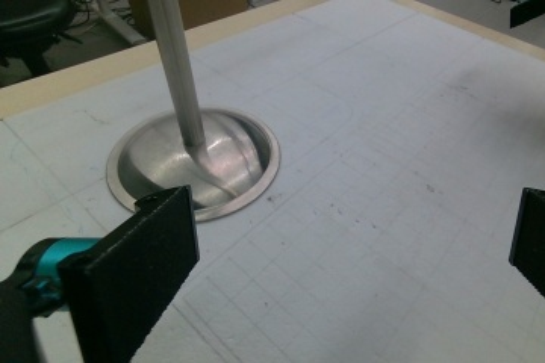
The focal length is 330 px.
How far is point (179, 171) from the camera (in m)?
0.276
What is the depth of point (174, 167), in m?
0.279
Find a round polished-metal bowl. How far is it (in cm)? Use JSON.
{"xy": [227, 170], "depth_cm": 28.4}
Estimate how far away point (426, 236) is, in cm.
26.9
